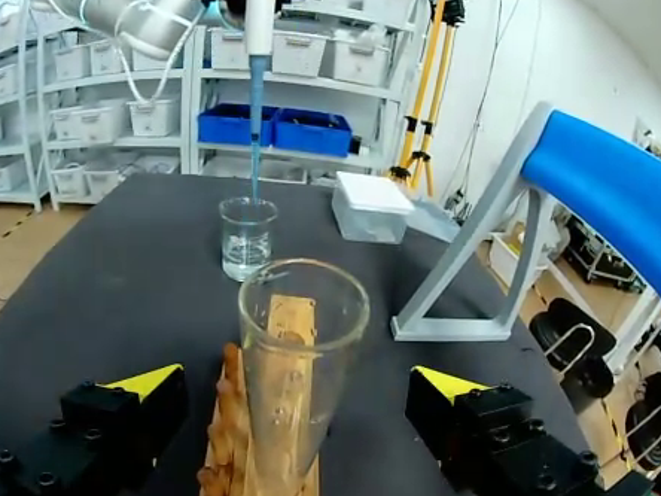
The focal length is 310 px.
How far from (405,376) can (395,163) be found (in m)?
1.646

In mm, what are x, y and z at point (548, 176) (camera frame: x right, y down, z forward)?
(170, -56, 196)

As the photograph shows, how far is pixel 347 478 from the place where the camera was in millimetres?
188

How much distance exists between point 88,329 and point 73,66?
82.49 inches

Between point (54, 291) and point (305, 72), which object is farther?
point (305, 72)

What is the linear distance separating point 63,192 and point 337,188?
2.187m

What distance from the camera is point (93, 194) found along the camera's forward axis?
5.390 feet

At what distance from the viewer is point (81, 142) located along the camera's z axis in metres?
1.447

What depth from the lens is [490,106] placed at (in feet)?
6.927

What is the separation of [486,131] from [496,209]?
8.080 ft

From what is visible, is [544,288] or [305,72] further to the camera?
[544,288]

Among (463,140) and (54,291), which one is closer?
(54,291)

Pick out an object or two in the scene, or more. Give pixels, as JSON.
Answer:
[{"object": "clear glass test tube", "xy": [298, 358]}]

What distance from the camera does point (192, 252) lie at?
0.390 m

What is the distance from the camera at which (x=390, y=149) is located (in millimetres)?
1738

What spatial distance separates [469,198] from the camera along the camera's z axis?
8.350ft

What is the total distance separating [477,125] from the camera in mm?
2163

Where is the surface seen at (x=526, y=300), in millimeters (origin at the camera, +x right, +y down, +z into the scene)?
(1361, 339, 1844)
